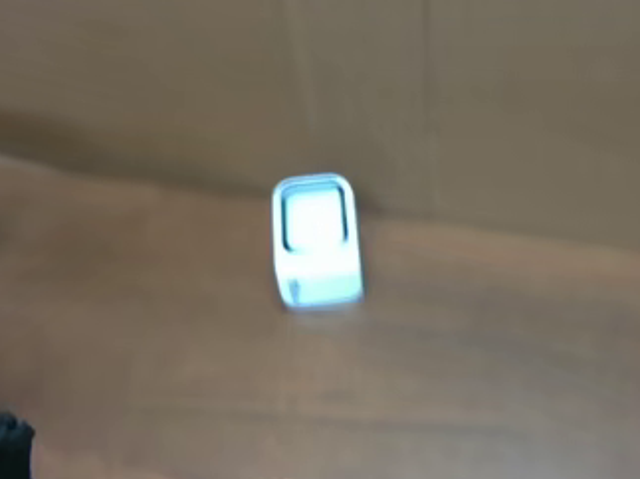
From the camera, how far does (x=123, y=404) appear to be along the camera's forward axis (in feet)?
2.192

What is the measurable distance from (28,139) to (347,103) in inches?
20.83

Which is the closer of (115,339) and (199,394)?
(199,394)

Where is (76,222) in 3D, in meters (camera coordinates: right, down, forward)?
(-0.322, -0.024, 0.882)

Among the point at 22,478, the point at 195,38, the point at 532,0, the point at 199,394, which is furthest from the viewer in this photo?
the point at 195,38

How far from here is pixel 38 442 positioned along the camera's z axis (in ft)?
2.149

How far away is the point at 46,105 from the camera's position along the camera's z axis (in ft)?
2.960

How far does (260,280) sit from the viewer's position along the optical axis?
0.759m

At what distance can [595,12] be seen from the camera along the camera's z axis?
0.540m

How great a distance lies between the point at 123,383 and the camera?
688mm

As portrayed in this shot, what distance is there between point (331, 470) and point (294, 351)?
5.41 inches

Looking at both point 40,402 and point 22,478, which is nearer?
point 22,478

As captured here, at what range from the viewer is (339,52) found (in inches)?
26.24

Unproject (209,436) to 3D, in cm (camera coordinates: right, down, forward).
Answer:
(-10.4, 18.7, 62.9)

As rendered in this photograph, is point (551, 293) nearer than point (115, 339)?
Yes

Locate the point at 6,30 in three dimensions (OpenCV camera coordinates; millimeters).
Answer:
(-390, -263, 823)

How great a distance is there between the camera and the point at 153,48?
0.755 meters

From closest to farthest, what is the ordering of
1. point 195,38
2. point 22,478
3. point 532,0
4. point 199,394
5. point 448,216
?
point 22,478
point 532,0
point 199,394
point 195,38
point 448,216

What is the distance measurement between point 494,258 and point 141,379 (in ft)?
1.326

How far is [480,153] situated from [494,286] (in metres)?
0.147

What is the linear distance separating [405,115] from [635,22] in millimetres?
250

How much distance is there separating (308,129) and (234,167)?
5.49 inches

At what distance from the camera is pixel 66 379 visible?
702mm
